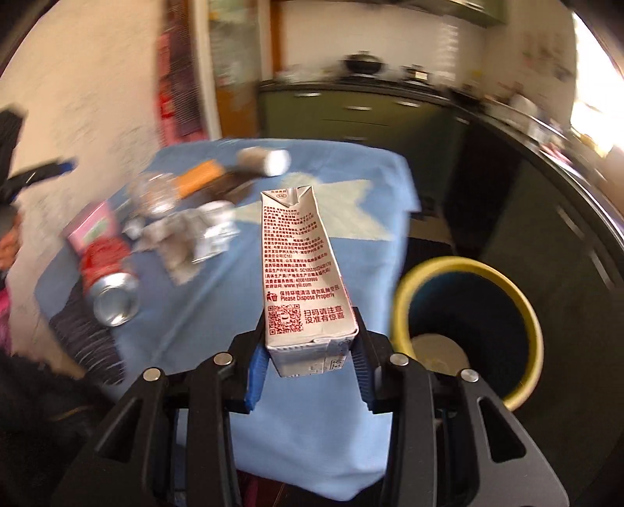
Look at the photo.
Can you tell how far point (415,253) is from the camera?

1.226 m.

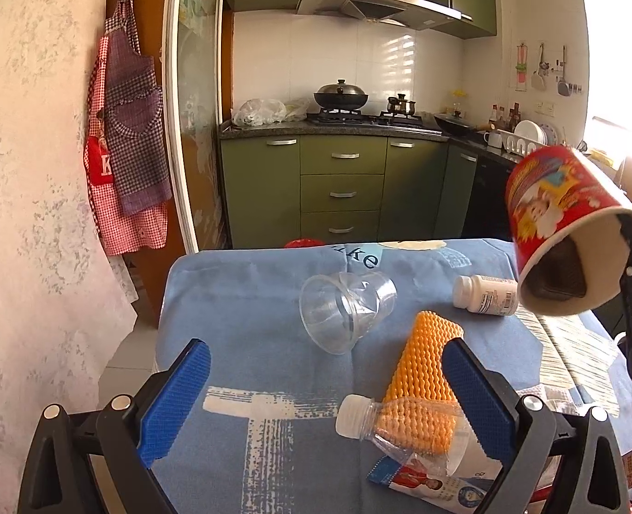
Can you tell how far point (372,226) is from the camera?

1.635 m.

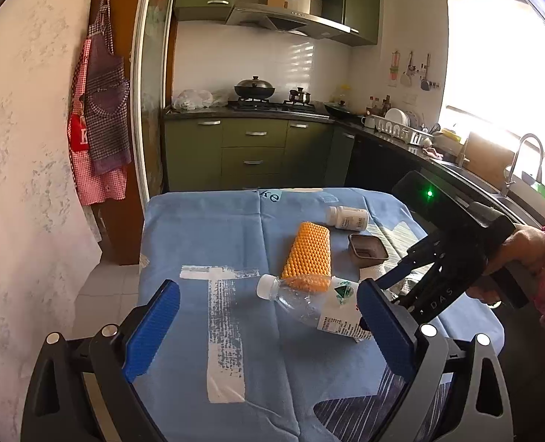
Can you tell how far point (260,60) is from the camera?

1.644 m.

